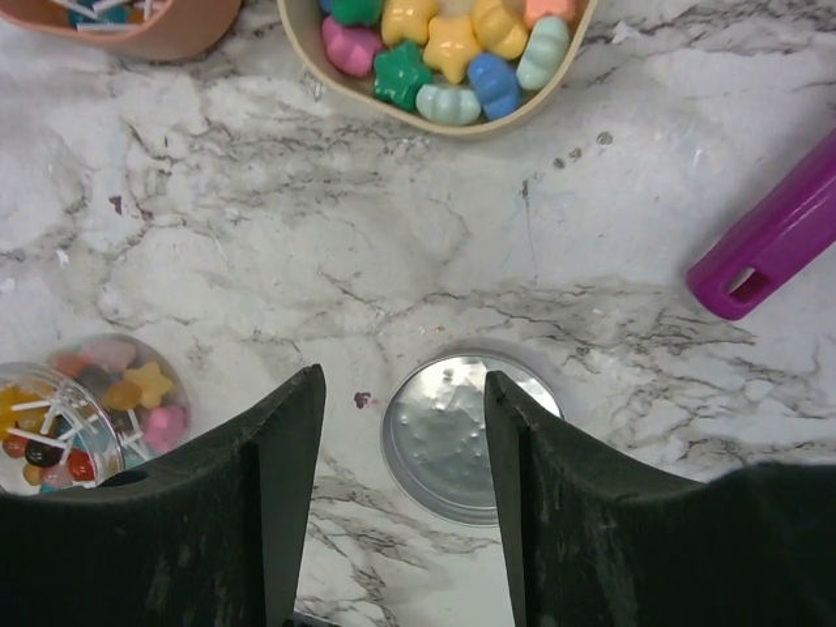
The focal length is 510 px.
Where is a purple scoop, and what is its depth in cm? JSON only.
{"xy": [790, 227], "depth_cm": 16.7}
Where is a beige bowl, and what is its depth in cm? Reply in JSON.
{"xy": [303, 42], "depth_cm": 17.2}
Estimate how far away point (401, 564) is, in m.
0.266
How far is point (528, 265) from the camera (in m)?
0.216
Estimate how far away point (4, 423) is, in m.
0.227
